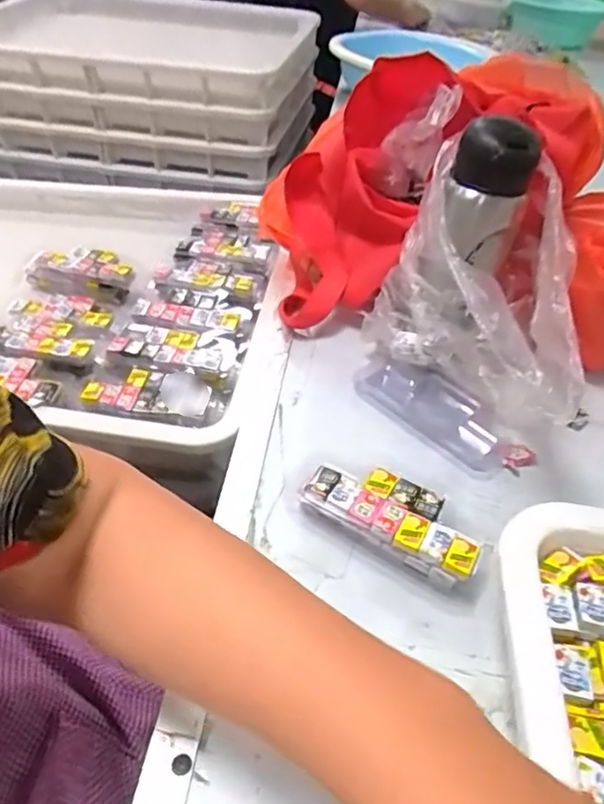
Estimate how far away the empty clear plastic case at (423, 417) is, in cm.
49.7
